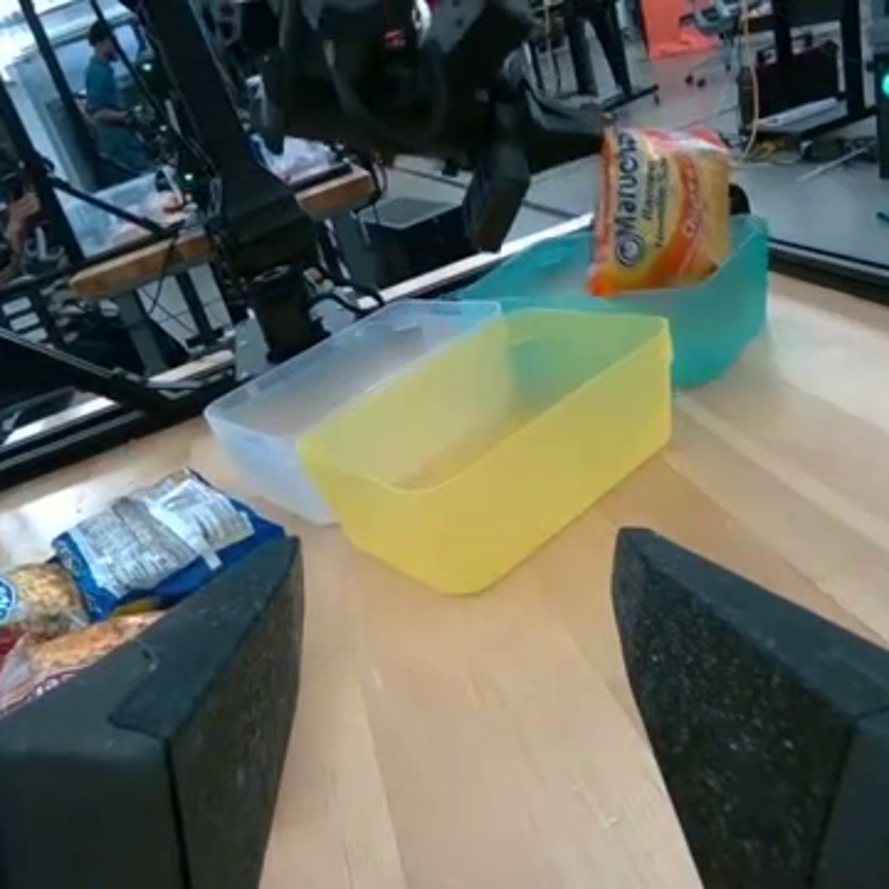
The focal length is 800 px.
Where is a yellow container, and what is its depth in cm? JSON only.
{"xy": [463, 492], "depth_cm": 35.7}
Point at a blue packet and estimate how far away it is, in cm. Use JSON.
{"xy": [144, 554], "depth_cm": 46.5}
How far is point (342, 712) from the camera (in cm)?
34.4
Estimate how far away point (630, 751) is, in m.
0.281
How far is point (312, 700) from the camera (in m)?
0.356
